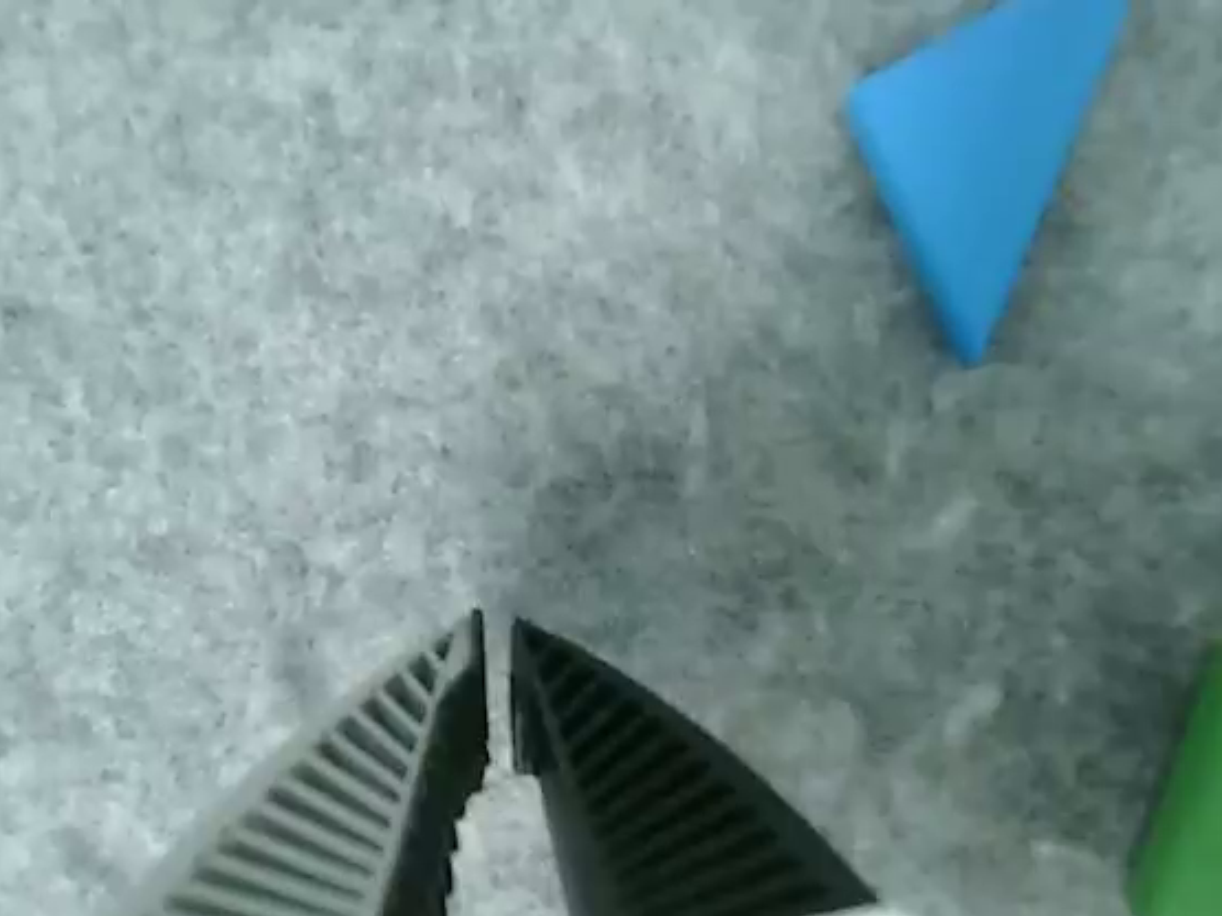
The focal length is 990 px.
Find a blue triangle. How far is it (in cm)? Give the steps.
Position in the image: (985, 133)
Endpoints: (851, 98), (1055, 185)
Size in pixels = √((1055 - 851)² + (185 - 98)²) = 222 px
Actual size ≈ 2.4 cm
Depth = focal length · actual size / size in pixels = 990 · 2.4 / 222 = 10.7 cm
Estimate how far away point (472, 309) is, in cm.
12.6
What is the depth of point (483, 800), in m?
0.135
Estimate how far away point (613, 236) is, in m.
0.123
